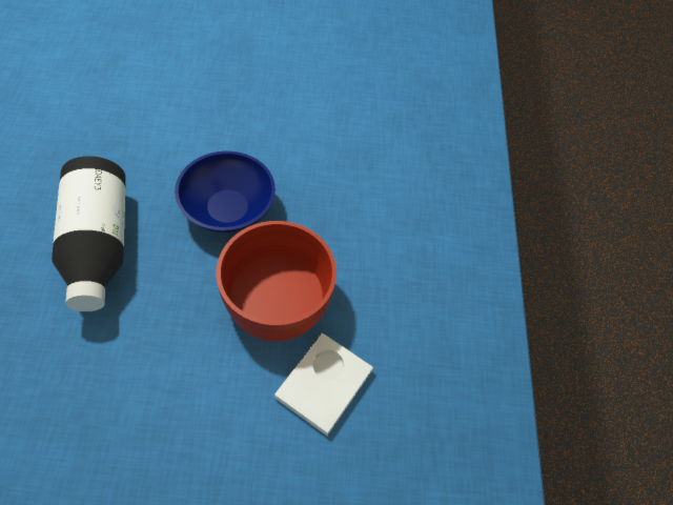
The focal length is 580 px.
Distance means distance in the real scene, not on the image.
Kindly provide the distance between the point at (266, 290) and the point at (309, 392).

10.5 cm

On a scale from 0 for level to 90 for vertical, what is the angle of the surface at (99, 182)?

27 degrees

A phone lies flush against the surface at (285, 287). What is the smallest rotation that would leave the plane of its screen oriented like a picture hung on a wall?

90 degrees

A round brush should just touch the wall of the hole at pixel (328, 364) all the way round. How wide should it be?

2.7 cm

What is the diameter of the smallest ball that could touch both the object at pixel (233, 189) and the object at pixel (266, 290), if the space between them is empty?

1.4 cm

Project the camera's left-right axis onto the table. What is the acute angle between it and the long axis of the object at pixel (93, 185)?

81 degrees

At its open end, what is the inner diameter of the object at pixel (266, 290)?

9.4 cm

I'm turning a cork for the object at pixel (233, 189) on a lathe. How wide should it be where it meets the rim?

8.8 cm

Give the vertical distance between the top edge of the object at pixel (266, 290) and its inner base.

4.6 cm

